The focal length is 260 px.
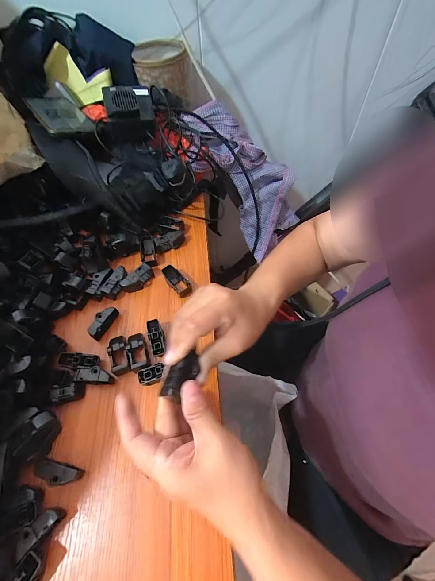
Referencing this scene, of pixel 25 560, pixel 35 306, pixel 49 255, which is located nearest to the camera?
pixel 25 560

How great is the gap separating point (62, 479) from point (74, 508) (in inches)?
1.21

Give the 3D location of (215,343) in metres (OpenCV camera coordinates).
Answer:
(-0.002, 0.048, 0.238)

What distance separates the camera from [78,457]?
0.278 meters

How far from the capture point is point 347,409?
24.4 centimetres

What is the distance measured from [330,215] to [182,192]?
254 millimetres

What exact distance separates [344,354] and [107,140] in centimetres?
49.2

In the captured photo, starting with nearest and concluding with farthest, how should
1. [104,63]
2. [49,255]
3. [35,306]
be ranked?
[35,306]
[49,255]
[104,63]

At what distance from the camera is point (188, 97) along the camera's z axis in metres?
0.549

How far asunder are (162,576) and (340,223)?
0.418 m

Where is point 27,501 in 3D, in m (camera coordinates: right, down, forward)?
(-0.179, 0.199, 0.246)

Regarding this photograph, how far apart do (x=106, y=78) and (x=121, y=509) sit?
666mm

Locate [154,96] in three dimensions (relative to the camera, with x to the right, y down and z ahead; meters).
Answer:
(-0.111, -0.342, 0.462)

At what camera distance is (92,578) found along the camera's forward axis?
231mm

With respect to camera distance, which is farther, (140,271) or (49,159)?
(49,159)

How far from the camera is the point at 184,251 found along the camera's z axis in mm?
427

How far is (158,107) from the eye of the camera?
0.472 metres

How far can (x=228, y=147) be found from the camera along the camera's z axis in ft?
1.750

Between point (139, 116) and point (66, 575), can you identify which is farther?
point (139, 116)

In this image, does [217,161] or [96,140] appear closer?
[96,140]

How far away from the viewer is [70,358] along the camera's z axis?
0.317m

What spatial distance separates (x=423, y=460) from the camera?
0.178 meters

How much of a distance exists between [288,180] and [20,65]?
1.914ft
